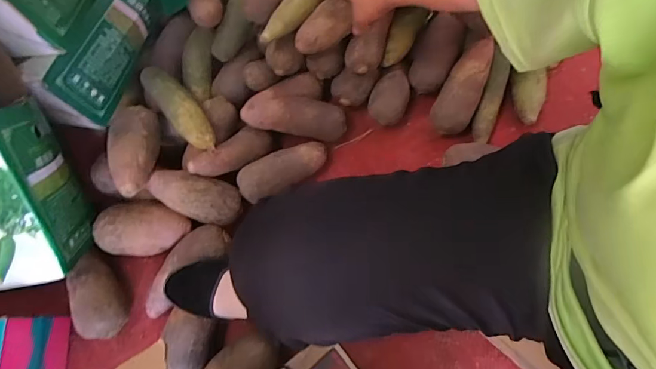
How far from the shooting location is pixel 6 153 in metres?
0.520

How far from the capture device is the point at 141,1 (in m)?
0.708

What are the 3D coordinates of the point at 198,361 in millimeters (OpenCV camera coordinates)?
(-202, 277, 606)

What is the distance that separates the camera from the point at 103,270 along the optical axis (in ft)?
2.176

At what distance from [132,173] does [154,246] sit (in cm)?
12.8

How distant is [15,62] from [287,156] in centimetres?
45.5

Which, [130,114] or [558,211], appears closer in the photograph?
[558,211]

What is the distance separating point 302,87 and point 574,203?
535 millimetres

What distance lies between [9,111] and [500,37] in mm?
614

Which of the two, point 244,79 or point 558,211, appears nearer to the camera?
point 558,211

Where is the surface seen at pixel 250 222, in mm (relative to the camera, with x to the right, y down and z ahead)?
(-57, 28, 286)

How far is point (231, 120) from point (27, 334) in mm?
458

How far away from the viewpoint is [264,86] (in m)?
0.742

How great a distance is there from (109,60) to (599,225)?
74.1 centimetres

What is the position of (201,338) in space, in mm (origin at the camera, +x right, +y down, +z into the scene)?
(-197, 238, 600)

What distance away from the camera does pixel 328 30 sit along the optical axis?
0.655m

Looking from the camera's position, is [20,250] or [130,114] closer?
[20,250]

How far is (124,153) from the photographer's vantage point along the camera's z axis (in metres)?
0.629

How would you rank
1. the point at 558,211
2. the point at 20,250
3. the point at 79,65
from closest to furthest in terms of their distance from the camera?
the point at 558,211, the point at 20,250, the point at 79,65

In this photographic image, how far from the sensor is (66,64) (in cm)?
61.4

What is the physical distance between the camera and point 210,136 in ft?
2.216

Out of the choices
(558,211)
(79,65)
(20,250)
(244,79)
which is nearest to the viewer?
(558,211)

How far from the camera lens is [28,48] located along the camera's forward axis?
0.593 m
